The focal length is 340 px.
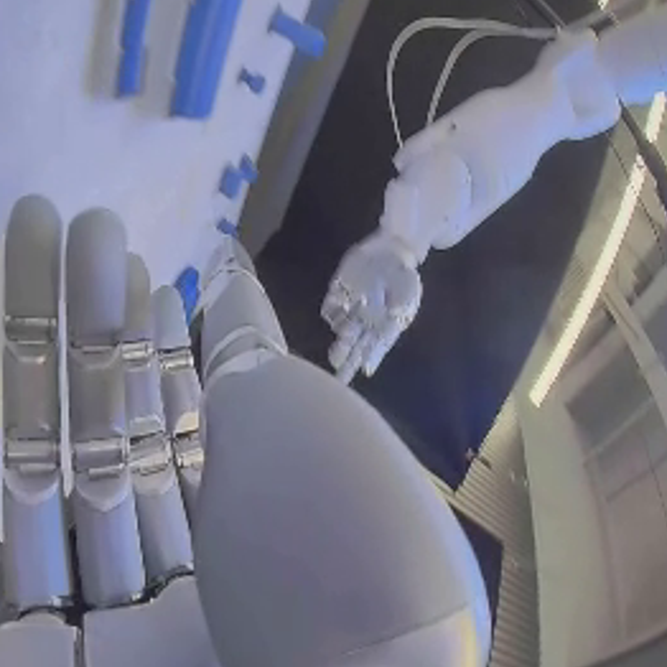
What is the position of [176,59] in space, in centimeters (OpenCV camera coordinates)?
(-6.9, -10.7, 13.3)

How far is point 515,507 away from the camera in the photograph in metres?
1.59

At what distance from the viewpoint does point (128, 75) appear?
109 millimetres

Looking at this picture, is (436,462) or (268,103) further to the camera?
(436,462)

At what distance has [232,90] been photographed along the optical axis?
235mm

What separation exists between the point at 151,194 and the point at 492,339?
113.3cm

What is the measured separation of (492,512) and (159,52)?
5.679 feet

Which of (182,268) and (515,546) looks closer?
(182,268)

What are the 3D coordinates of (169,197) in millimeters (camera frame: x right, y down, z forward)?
(-116, -82, 223)

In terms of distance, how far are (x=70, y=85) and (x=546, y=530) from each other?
7.350 ft

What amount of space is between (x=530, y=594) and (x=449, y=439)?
0.86 metres

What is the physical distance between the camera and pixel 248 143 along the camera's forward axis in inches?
12.67

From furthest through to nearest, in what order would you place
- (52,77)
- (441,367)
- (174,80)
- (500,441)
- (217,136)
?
(500,441) → (441,367) → (217,136) → (174,80) → (52,77)

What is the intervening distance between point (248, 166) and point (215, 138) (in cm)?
7.2

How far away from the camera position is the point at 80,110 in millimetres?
105

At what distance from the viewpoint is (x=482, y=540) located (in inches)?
50.74

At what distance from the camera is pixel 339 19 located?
45.3 centimetres

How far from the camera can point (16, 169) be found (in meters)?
0.09

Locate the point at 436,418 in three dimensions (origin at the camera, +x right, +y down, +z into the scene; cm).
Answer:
(38.1, 24.2, 122.6)

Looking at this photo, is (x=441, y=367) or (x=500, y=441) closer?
(x=441, y=367)

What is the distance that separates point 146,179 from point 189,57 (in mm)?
75

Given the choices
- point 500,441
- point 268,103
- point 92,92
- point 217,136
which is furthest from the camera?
point 500,441

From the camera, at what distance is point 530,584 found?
4.568 ft
